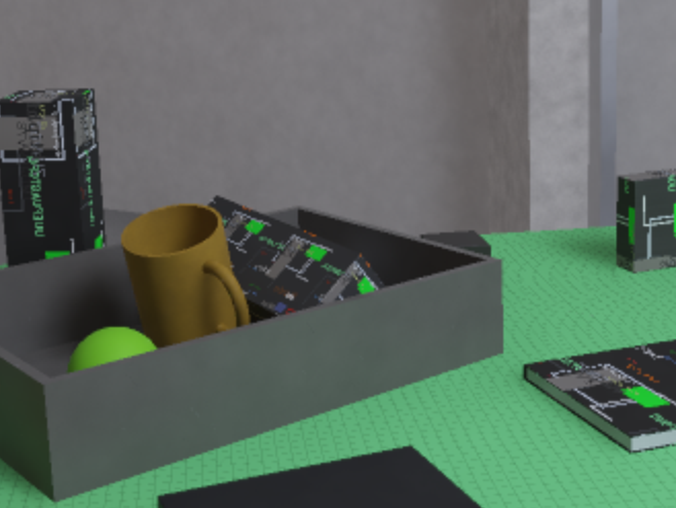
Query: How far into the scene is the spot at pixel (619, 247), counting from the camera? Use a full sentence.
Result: The depth of the spot at pixel (619, 247) is 116.8 centimetres.
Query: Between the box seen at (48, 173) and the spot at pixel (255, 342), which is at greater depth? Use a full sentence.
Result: Checking the box seen at (48, 173) against the spot at pixel (255, 342), the farther from the camera turns out to be the box seen at (48, 173).
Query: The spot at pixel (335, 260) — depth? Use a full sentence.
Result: Measured from the camera, the spot at pixel (335, 260) is 89.2 centimetres away.
